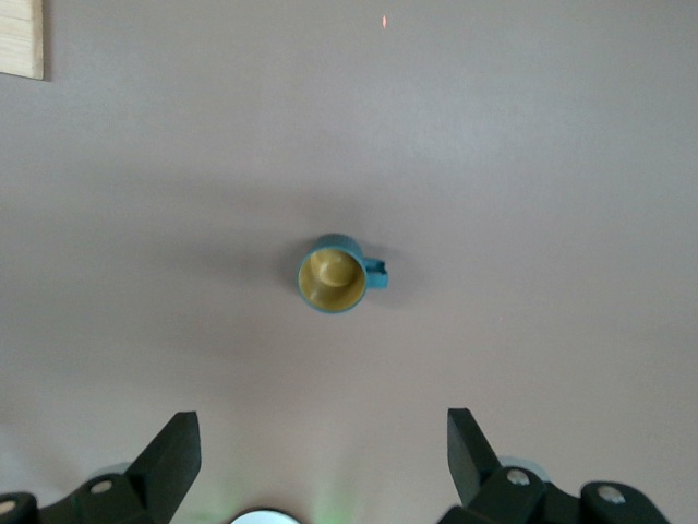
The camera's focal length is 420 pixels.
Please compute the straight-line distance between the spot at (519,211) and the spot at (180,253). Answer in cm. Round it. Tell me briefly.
It's about 46 centimeters.
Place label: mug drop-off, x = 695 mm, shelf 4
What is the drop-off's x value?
The drop-off's x value is 695 mm.
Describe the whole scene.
A blue mug with a yellow interior stands near the middle of a bare, light grey surface, with its handle pointing right. Two black gripper fingers reach in from the bottom corners, and the corner of a pale wooden object shows at the top left. Soft shadows spread around the mug.
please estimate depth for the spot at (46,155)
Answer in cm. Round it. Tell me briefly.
Around 56 centimeters.
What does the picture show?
A small blue mug with a yellow inside sits on a plain light grey surface, with black gripper fingers at the bottom edge.
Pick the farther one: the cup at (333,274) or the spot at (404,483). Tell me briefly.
The more distant is the spot at (404,483).
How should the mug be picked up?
Gently, by its handle or rim.
